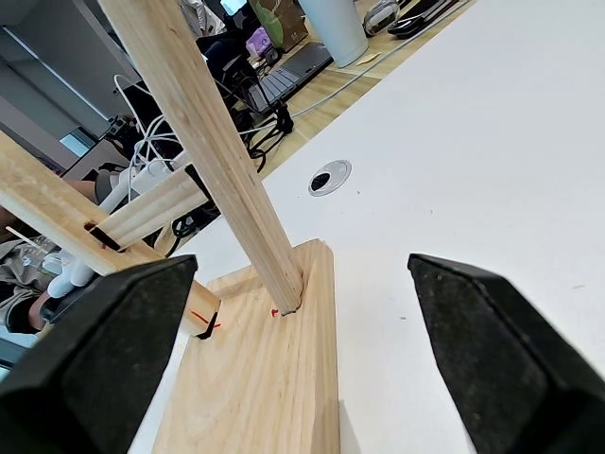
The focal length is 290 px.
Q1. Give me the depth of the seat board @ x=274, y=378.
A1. 7.2 in

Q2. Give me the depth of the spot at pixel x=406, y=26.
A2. 18.5 in

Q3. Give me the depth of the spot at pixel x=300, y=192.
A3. 14.1 in

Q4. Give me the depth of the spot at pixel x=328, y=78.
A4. 23.4 in

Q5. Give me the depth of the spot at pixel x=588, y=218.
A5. 6.2 in

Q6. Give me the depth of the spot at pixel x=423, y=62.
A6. 14.9 in

